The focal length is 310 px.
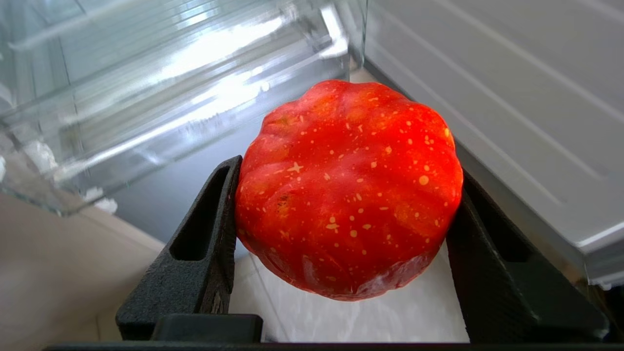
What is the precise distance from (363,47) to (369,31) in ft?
0.098

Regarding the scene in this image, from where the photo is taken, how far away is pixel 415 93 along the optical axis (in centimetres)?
38.1

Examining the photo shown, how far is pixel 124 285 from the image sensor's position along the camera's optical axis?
3.301 feet

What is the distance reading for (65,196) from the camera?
1.295 ft

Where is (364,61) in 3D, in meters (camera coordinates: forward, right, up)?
(0.436, 0.071, 0.160)

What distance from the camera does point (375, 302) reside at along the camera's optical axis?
1057 mm

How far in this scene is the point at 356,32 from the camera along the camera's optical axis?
16.21 inches

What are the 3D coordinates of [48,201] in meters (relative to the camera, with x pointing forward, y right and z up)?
(0.385, -0.330, -0.031)

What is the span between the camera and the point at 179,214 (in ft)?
2.392

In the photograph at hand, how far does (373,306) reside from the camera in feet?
3.466

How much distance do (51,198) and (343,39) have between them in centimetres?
43.9

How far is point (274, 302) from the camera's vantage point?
3.623ft

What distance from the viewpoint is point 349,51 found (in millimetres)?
453

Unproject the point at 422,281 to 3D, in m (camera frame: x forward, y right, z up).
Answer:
(1.074, 0.374, -0.359)
